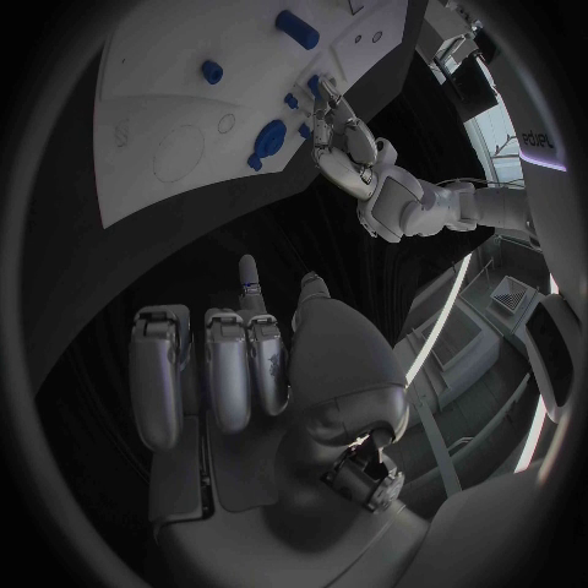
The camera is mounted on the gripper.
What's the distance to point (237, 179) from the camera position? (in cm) 27.1
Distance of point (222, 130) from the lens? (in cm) 14.8
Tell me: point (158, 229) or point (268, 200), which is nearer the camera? point (158, 229)
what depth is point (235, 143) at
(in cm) 18.6
